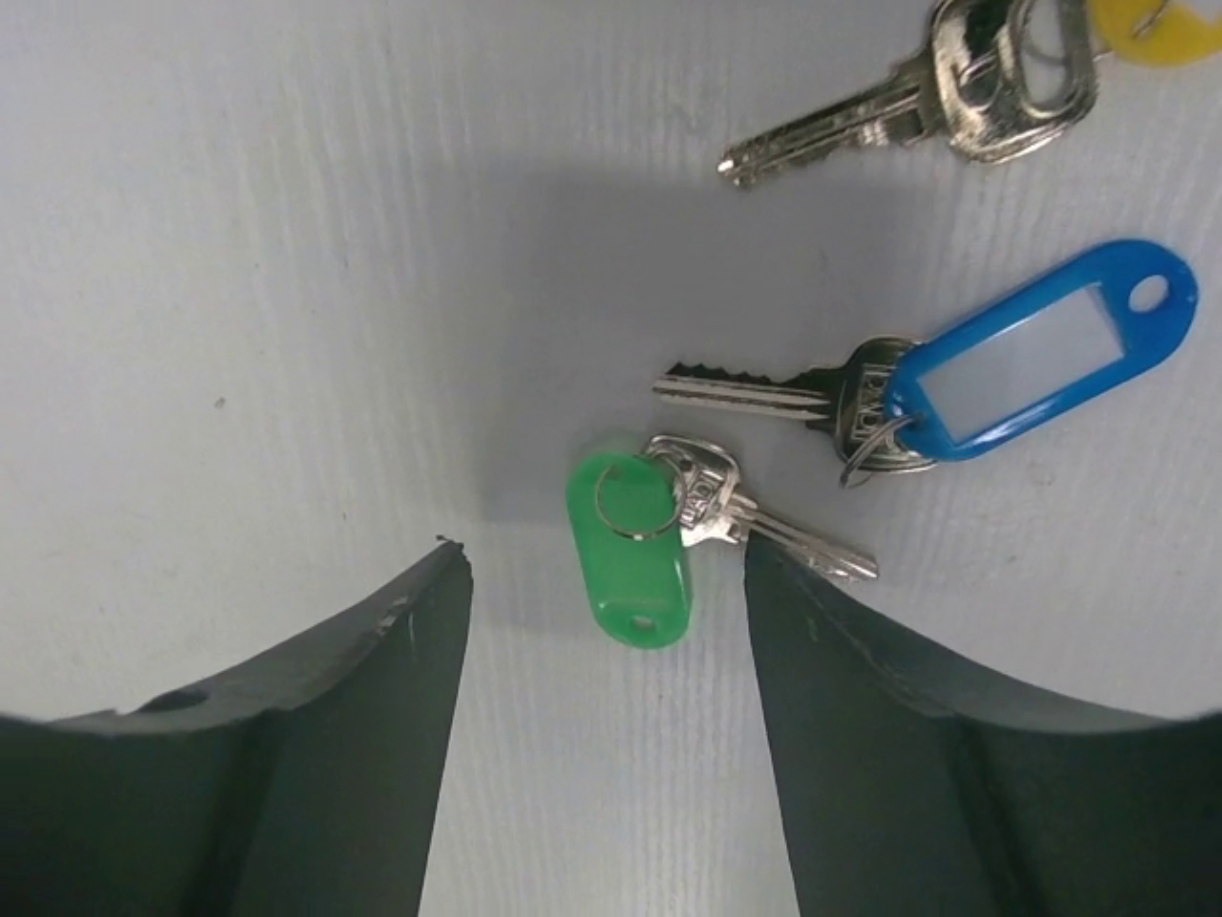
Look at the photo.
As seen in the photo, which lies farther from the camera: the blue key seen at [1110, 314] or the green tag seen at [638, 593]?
The green tag
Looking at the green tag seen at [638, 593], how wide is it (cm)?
Around 2.2cm
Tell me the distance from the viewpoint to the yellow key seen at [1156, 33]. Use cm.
Around 10.5cm
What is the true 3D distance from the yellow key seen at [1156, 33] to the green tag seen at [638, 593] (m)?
Around 0.129m
